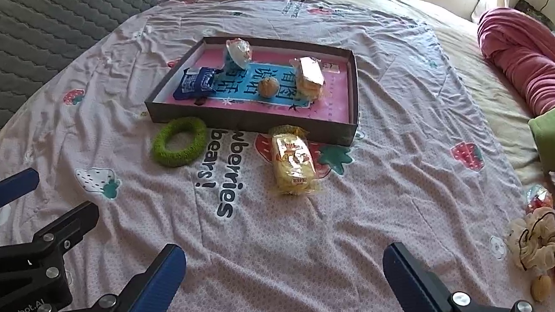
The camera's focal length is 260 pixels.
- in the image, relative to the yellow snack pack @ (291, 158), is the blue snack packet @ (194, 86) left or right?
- left
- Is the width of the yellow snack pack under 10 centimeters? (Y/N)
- Y
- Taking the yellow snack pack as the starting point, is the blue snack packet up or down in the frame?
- up
